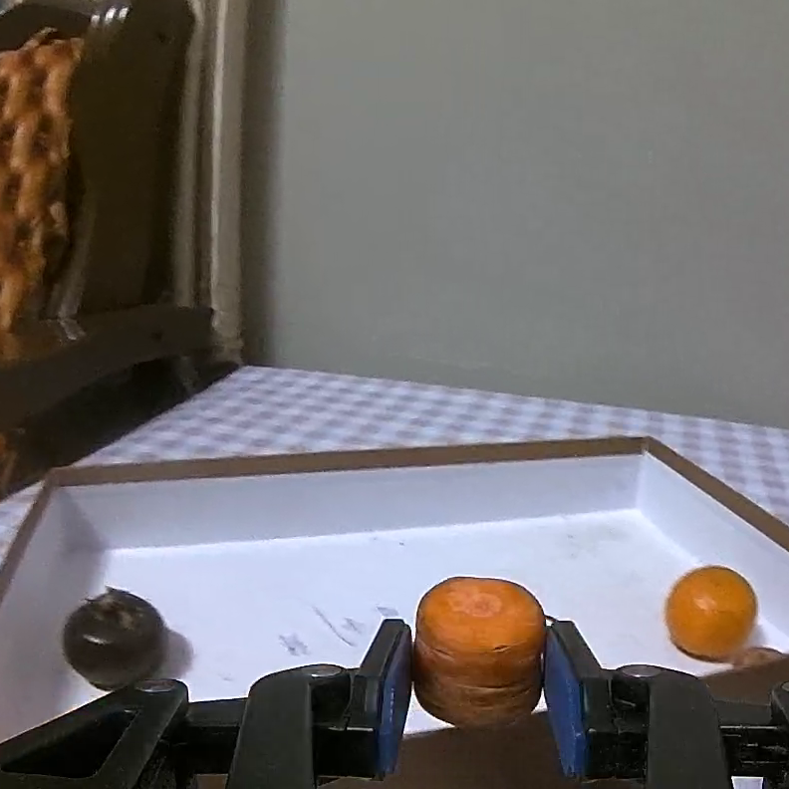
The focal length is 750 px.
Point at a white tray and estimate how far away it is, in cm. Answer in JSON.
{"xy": [271, 564], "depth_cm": 34.5}
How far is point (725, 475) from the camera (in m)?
0.502
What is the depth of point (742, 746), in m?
0.089
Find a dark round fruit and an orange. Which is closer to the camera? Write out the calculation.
Dark round fruit: pixel (117, 641), depth ~ 23.9 cm
Orange: pixel (708, 605), depth ~ 28.2 cm
Comparison: 23.9 < 28.2
Closer: dark round fruit
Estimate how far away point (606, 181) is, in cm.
62.4
